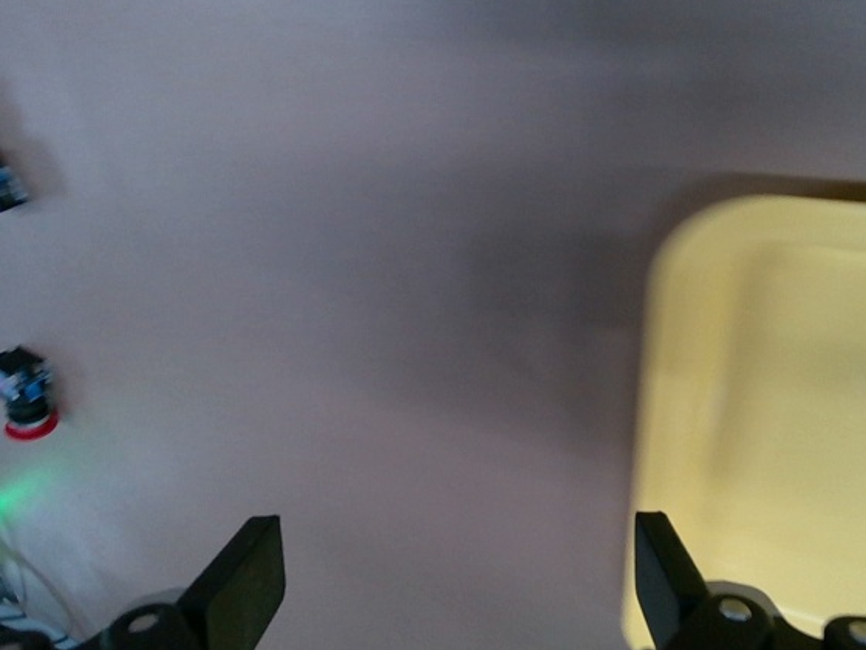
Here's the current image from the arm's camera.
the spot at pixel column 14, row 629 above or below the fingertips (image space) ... Below.
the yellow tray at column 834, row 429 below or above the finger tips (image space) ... Above.
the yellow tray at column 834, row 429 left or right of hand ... Right.
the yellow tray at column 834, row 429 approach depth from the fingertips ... 0.069 meters.
